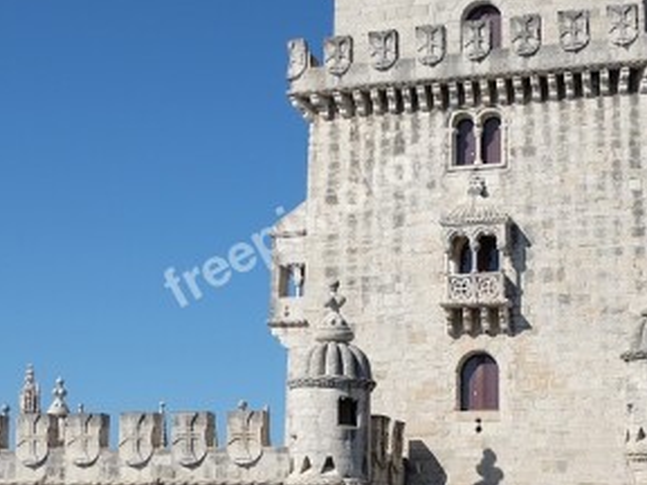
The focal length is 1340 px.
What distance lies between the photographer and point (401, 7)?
3758 centimetres

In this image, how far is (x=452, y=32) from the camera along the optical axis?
120 ft

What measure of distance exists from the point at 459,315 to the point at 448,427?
293cm

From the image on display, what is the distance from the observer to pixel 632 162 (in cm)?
3417

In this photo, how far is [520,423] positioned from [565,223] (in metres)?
5.29

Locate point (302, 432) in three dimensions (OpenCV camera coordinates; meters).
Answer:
(-0.49, 4.36, 30.53)

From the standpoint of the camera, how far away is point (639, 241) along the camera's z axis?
33.7m

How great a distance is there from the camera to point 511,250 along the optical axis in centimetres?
3449

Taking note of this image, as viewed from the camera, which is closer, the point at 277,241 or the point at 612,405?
the point at 612,405

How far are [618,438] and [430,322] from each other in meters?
5.76

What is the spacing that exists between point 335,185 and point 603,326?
826 cm

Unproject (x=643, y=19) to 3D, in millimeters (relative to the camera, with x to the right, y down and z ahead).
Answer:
(8308, -5788, 34785)

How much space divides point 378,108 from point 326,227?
353 centimetres

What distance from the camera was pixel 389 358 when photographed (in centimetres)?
3523

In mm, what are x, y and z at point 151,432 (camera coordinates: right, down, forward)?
(-4199, 4645, 32550)

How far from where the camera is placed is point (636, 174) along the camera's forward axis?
34034mm

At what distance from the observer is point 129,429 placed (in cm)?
3271

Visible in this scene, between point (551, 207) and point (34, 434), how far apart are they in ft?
47.4

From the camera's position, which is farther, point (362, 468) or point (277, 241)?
point (277, 241)

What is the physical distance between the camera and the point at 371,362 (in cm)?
3533
